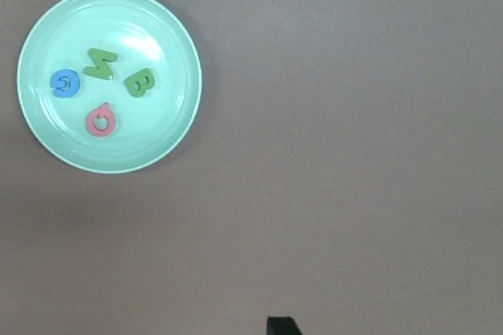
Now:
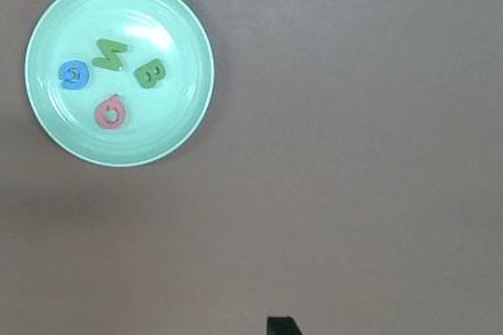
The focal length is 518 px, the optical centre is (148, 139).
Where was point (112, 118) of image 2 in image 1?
[102, 125]
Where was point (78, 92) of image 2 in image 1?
[69, 100]
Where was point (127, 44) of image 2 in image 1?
[117, 54]
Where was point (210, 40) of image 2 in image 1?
[198, 50]
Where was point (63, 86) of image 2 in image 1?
[54, 94]
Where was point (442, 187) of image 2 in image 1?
[426, 196]
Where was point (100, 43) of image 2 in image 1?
[91, 52]
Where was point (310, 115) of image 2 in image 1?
[296, 124]
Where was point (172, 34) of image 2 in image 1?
[162, 44]
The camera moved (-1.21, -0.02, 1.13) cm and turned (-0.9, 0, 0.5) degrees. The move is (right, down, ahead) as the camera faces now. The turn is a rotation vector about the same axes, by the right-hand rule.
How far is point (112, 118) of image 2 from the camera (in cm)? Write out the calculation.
In image 1: (102, 125)
Lens distortion: small
Corrected for the turn = (102, 125) rotated by (0.9, 0, -0.5) degrees = (102, 117)
Parallax in x = 102 − 112 = -10 px
Pixels from centre = 102 − 148 = -46 px
Depth = (focal length × move right − pixels from centre × move ahead) ÷ parallax = (518 × (-1.21) − (-46) × 1.13) ÷ (-10) = (-626.78 − (-51.98)) ÷ (-10) = -574.8 ÷ (-10) = 57.5 cm
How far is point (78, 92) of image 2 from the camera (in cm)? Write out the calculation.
In image 1: (69, 100)
Lens distortion: small
Corrected for the turn = (69, 100) rotated by (0.9, 0, -0.5) degrees = (69, 92)
Parallax in x = 69 − 78 = -9 px, too small to triangulate
Estimated depth ≈ 56.6 cm
